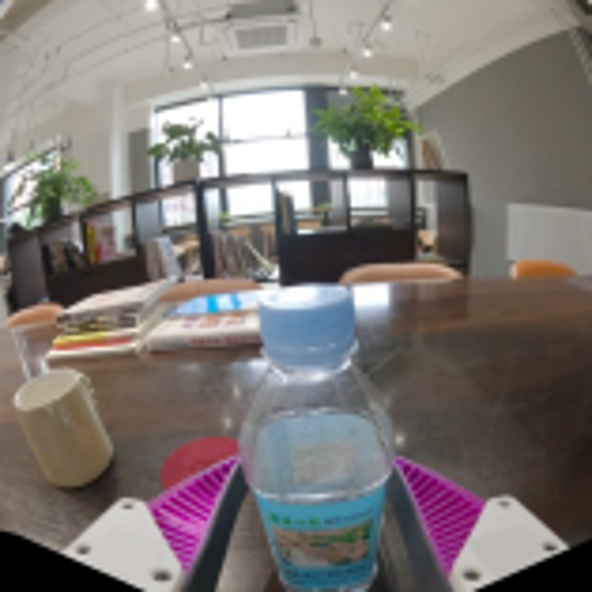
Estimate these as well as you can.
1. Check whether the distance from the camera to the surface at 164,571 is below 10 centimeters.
Yes
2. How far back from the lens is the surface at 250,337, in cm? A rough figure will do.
53 centimeters
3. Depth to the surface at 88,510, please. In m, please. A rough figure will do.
0.19 meters
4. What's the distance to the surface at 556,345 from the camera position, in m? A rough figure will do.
0.41 meters
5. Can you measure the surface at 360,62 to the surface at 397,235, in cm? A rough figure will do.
520 centimeters
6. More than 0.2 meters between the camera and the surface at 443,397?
Yes
